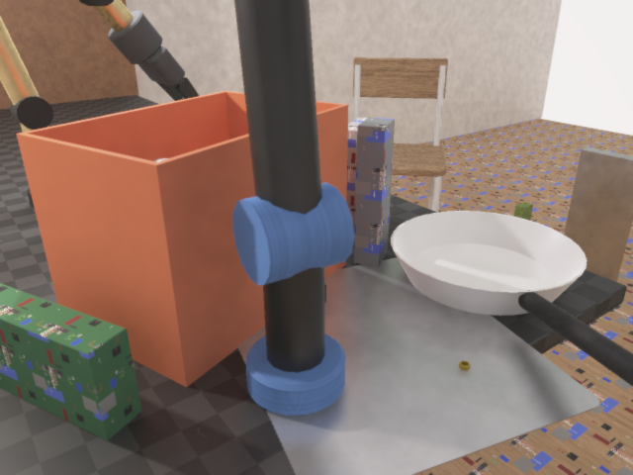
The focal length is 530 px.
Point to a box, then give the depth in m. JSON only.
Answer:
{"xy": [373, 190], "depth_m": 0.682}

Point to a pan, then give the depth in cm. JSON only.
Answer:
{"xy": [504, 267], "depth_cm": 71.2}

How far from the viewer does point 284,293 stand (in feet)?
1.43

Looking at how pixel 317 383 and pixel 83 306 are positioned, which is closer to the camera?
pixel 317 383

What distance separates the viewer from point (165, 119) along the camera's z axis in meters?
0.66

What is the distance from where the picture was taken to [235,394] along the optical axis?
0.50 meters

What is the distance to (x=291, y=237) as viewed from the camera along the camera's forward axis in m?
0.40

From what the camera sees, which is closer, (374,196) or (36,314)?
(36,314)

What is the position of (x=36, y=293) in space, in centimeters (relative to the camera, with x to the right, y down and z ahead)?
(-35.5, 7.1, 66.9)

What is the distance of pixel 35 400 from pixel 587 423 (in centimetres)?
148.9

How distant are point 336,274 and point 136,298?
285 mm

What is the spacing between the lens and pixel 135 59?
938mm

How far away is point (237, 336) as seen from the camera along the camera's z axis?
558mm

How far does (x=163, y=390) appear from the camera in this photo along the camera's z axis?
19.78 inches

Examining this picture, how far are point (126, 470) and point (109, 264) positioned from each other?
187 millimetres

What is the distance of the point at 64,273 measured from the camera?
1.842ft

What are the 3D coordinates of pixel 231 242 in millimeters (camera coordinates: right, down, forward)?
(-82, 5, 515)

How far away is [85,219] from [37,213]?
0.09m

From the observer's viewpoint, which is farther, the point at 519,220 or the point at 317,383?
the point at 519,220
